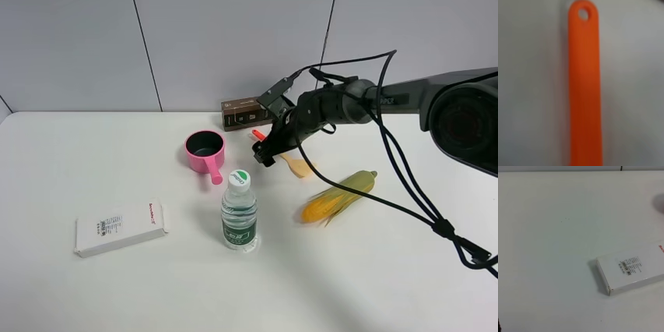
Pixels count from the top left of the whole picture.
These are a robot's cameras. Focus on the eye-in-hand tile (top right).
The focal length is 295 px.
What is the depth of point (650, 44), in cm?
16.1
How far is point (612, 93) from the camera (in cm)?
15.3
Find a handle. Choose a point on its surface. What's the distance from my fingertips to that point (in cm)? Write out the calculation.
Where the fingertips would meet: at (581, 165), depth ~ 12.0 cm
Handle: at (585, 92), depth ~ 13.3 cm
Ahead = object depth - fingertip depth = 13.3 - 12.0 = 1.3 cm
Right of the fingertips ~ 0.2 cm
Down from the fingertips ~ -3.0 cm
Total distance = sqrt(ahead**2 + right**2 + down**2) = sqrt(1.3**2 + 0.2**2 + (-3.0)**2) = 3.3 cm
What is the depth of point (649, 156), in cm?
15.2
